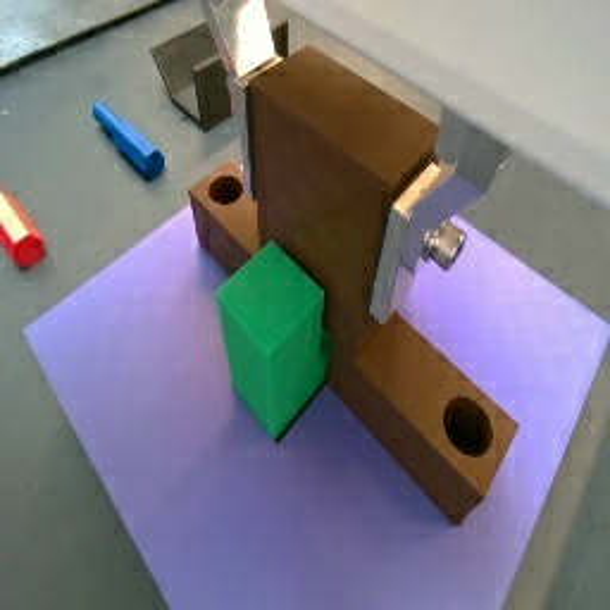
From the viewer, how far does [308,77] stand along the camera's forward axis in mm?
136

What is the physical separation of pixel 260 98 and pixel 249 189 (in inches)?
1.38

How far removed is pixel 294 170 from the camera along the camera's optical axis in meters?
0.138

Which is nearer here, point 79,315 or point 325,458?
point 325,458

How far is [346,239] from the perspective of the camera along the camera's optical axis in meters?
0.132

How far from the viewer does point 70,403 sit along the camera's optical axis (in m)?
0.179

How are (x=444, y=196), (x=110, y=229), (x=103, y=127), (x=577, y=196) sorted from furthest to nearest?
(x=103, y=127) → (x=577, y=196) → (x=110, y=229) → (x=444, y=196)

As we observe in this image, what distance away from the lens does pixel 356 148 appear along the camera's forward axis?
0.381 ft

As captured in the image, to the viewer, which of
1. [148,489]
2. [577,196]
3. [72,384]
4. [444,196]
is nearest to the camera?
[444,196]

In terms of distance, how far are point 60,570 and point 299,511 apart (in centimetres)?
13.5

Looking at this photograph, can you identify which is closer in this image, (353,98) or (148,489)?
(353,98)

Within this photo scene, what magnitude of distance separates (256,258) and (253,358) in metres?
0.031

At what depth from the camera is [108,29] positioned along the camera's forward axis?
48.2cm

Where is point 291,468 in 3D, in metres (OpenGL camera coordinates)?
(-0.003, -0.054, -0.167)

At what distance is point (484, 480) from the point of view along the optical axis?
142mm

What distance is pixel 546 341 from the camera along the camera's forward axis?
0.201 m

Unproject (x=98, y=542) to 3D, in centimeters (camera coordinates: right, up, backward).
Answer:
(-10.8, -9.5, -20.0)

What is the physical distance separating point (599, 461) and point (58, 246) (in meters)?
0.401

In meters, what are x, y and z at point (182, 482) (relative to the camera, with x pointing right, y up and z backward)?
(-0.051, -0.058, -0.163)

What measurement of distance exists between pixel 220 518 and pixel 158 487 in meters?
0.030

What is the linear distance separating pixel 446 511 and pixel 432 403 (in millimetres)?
34

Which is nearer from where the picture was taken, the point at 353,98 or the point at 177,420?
the point at 353,98

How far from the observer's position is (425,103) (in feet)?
1.350
